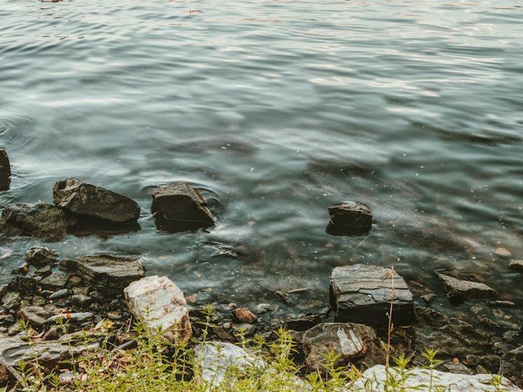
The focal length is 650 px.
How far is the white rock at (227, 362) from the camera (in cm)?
326.4
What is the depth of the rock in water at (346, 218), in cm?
536.3
